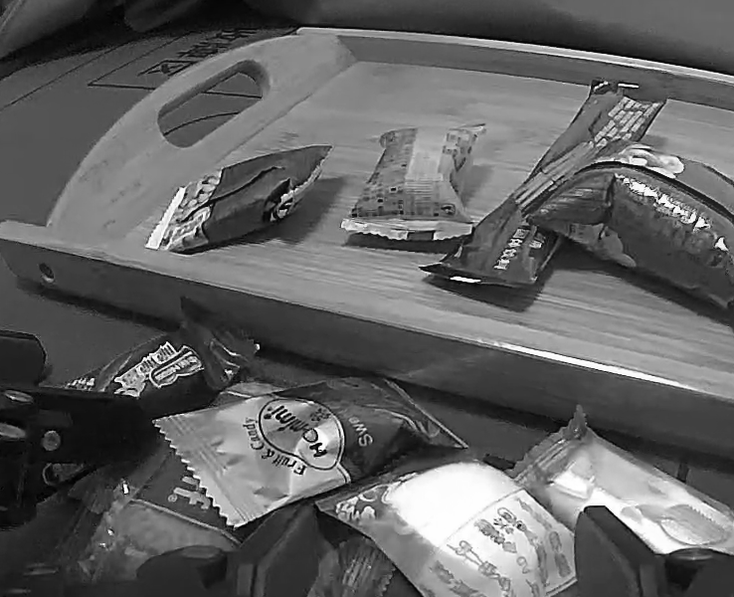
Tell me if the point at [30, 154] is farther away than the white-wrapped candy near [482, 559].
Yes.
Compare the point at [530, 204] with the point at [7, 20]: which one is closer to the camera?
The point at [530, 204].
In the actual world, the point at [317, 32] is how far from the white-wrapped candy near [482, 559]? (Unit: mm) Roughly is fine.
364 mm.
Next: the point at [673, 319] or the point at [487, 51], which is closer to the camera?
The point at [673, 319].
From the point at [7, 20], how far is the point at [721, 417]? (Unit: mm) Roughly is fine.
594 mm.
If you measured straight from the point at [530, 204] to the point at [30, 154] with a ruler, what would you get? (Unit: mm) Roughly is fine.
311 mm.
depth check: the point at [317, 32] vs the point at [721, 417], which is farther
The point at [317, 32].
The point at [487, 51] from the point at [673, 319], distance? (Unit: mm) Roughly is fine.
231 mm.
